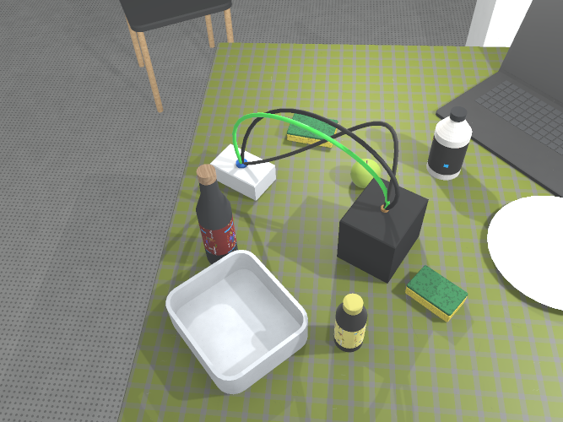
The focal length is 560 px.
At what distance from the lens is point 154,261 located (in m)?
2.099

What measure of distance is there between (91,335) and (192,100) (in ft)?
4.068

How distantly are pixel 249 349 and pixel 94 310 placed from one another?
1.210 metres

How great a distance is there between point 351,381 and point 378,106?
26.08 inches

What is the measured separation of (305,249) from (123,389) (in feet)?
3.419

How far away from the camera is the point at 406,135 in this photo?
1.245 metres

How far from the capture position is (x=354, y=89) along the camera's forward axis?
134.8 cm

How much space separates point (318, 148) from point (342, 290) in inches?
14.03

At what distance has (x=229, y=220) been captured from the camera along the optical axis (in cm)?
95.9

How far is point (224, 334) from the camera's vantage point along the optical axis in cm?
95.5

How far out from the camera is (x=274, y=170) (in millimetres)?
1150

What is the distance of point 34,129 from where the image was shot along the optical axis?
258.1cm

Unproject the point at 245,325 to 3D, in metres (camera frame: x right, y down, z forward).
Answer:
(-0.062, 0.196, 0.965)

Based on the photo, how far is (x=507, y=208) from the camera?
1.090 m

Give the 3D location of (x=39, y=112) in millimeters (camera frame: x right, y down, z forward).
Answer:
(-1156, -469, 2654)

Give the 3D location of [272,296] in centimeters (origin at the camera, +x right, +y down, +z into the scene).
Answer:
(-1.7, 15.2, 99.9)

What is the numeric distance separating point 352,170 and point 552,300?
1.393 ft

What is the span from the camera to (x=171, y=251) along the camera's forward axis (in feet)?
3.509
